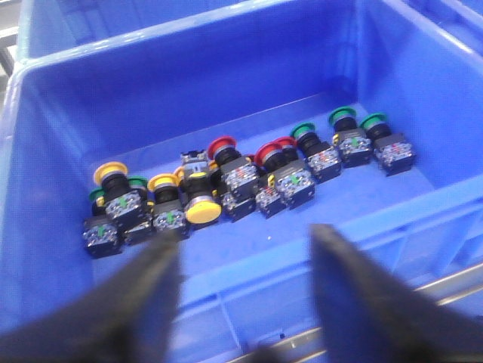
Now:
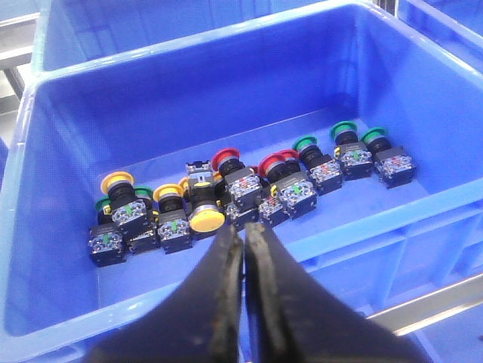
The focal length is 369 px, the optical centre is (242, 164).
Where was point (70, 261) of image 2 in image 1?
[64, 255]
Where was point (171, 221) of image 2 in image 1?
[167, 212]
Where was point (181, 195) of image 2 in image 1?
[177, 185]
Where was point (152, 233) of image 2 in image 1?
[148, 224]
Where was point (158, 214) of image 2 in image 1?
[154, 205]
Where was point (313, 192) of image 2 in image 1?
[311, 182]
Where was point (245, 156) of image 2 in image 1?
[242, 143]
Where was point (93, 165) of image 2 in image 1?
[85, 155]
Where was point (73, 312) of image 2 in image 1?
hidden
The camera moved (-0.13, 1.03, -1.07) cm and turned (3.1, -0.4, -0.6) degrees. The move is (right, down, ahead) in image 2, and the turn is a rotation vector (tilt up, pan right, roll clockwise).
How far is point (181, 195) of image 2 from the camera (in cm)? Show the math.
Match in image 1: (177, 185)
Lens distortion: small
Corrected for the turn = (177, 185) rotated by (-3.1, 0.4, 0.6) degrees = (179, 204)
Parallax in y = 204 − 195 = 9 px, too small to triangulate
Depth ≈ 46.3 cm
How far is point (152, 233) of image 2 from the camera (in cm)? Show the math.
Match in image 1: (148, 224)
Lens distortion: small
Corrected for the turn = (148, 224) rotated by (-3.1, 0.4, 0.6) degrees = (149, 244)
Parallax in y = 244 − 233 = 11 px
Pixels from centre = 244 − 164 = 80 px
Depth = (focal length × move down − pixels from centre × move ahead) / parallax = (369 × 1.03 − 80 × (-1.07)) / 11 = (380.07 − (-85.6)) / 11 = 465.67 / 11 = 42.3 cm
